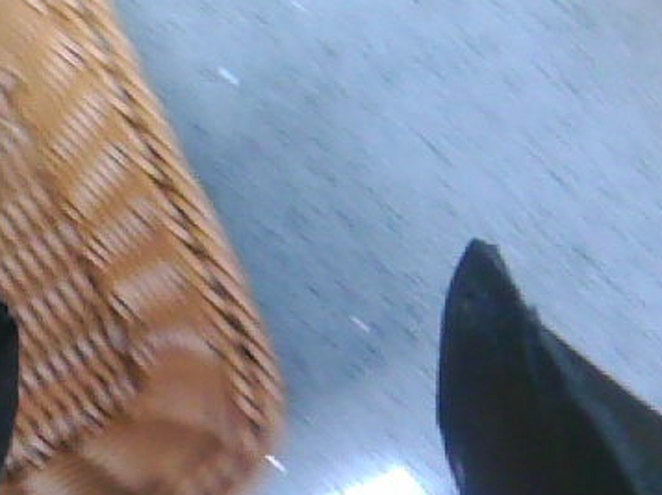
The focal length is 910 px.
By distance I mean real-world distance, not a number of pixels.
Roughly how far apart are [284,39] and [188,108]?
0.162 feet

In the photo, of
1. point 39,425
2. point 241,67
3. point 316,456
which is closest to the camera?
point 39,425

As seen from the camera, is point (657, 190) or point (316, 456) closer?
point (316, 456)

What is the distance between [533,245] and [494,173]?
0.03 meters

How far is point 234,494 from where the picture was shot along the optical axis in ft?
0.86

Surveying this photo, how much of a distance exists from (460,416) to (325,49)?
270mm

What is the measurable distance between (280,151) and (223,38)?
0.174ft

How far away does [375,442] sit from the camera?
0.34 metres

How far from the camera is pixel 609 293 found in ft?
1.19

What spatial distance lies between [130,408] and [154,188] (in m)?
0.08

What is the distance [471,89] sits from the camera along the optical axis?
1.213 feet

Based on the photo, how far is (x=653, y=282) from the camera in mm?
364

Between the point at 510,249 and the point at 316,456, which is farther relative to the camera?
the point at 510,249

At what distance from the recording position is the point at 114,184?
0.29 meters

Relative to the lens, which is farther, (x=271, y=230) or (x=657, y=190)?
(x=657, y=190)

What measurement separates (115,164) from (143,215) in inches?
0.80

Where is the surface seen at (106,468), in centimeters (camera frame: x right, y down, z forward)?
(-6.9, 6.7, 28.3)

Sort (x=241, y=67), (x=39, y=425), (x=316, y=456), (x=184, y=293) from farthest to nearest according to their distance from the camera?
1. (x=241, y=67)
2. (x=316, y=456)
3. (x=39, y=425)
4. (x=184, y=293)

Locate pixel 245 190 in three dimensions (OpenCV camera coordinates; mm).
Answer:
(-33, -22, 348)

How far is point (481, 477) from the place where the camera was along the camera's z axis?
0.11m

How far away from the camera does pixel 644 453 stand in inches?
3.24

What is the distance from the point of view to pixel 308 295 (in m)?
0.34

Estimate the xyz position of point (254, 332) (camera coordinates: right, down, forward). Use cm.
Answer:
(-2.2, 2.5, 27.1)
